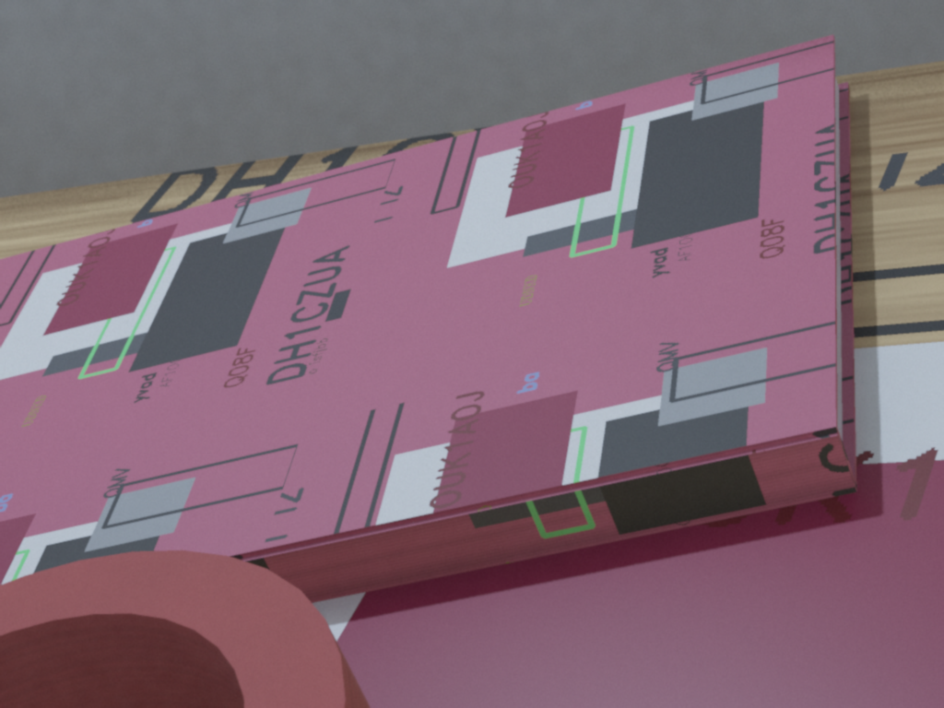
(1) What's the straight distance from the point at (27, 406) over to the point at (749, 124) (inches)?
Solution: 6.2
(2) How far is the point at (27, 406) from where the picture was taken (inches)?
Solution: 17.4
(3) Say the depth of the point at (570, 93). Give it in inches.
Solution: 30.1
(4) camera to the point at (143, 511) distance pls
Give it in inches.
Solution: 15.3
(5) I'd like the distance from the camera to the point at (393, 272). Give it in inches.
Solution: 17.0
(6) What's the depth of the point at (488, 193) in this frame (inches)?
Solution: 17.6
